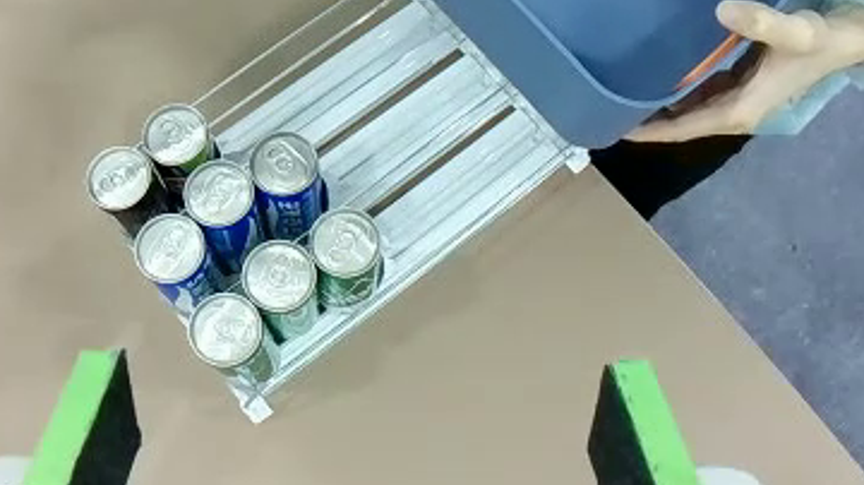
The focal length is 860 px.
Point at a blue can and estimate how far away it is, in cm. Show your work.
Pixel: (284, 164)
Opposite edges: (260, 193), (323, 178)
Span in the image = sqrt((323 - 260)^2 + (193 - 178)^2) = 65 px
Actual span ≈ 4.7 cm
Distance from the camera = focal length * actual span / span in the image = 860 * 4.7 / 65 = 62.2 cm
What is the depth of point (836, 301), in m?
1.635
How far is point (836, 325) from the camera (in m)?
1.616
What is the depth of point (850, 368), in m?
1.582
